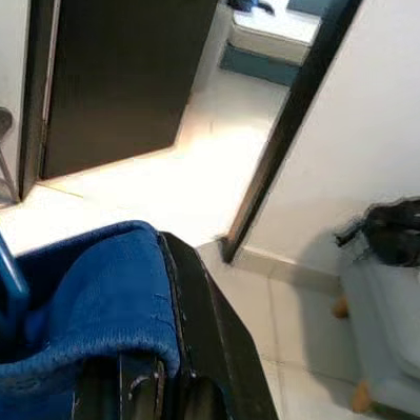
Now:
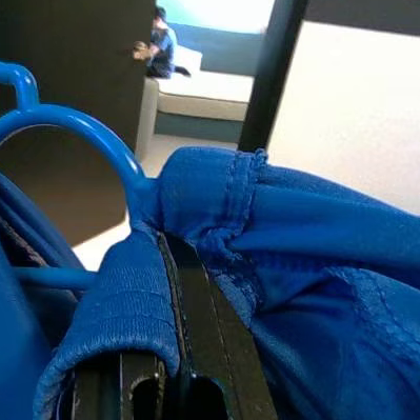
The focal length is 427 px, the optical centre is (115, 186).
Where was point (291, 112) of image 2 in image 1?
[352, 47]
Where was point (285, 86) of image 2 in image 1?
[352, 19]
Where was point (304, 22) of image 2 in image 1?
out of view
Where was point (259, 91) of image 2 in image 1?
[325, 22]
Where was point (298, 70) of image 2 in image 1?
[369, 2]
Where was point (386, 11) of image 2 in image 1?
out of view
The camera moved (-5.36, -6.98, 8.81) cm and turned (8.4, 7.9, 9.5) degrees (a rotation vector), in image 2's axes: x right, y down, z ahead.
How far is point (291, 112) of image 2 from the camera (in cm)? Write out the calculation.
Same point in image 1: (352, 47)
Lens distortion: small
Without the rotation = (352, 47) rotated by (-8.4, -7.9, -9.5) degrees = (255, 91)
Shift in x = 255 − 291 = -36 px
Pixels from centre = 255 − 115 = 140 px
Depth = (focal length × move right − pixels from centre × move ahead) ÷ shift = (427 × (-5.36) − 140 × 8.81) ÷ (-36) = (-2288.72 − 1233.4) ÷ (-36) = -3522.12 ÷ (-36) = 97.8 cm
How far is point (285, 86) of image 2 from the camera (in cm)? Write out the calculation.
Same point in image 1: (352, 19)
Lens distortion: small
Without the rotation = (352, 19) rotated by (-8.4, -7.9, -9.5) degrees = (249, 67)
Shift in x = 249 − 285 = -36 px
Pixels from centre = 249 − 115 = 134 px
Depth = (focal length × move right − pixels from centre × move ahead) ÷ shift = (427 × (-5.36) − 134 × 8.81) ÷ (-36) = (-2288.72 − 1180.54) ÷ (-36) = -3469.26 ÷ (-36) = 96.4 cm
